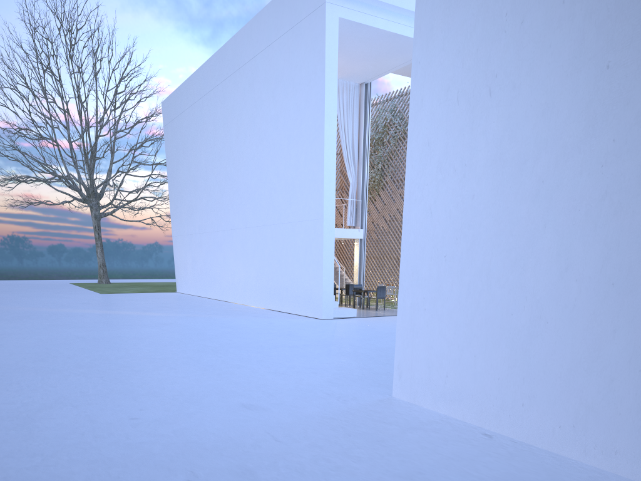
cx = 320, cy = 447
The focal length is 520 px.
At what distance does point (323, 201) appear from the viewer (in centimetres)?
717

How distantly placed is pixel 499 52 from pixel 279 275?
21.7 ft

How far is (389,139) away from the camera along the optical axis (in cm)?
1094

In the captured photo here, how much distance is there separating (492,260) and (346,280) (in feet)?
35.4

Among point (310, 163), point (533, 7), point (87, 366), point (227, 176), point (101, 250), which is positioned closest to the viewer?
point (533, 7)

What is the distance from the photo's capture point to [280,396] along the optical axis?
10.9 ft

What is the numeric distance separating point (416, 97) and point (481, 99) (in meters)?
0.48

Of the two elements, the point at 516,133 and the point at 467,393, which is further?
the point at 467,393

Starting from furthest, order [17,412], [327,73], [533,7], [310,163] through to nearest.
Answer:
[310,163] > [327,73] > [17,412] > [533,7]

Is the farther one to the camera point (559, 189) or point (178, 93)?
point (178, 93)

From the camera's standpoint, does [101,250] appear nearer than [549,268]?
No

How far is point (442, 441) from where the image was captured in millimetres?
2515

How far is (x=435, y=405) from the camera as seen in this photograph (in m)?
3.02

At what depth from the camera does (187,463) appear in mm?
2217

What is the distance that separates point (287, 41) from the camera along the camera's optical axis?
7274 millimetres

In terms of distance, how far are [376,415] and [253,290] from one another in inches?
291

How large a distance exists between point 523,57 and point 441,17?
0.62 meters

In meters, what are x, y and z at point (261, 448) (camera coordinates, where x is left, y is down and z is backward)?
(0.28, 0.00, -2.40)

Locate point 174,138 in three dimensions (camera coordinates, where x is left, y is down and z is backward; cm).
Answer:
(338, -717, -1196)

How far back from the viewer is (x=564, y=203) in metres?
2.15

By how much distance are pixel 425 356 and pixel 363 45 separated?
681 centimetres

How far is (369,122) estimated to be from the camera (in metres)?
9.17

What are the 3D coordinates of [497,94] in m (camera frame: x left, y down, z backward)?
(-0.80, -1.60, -2.33)
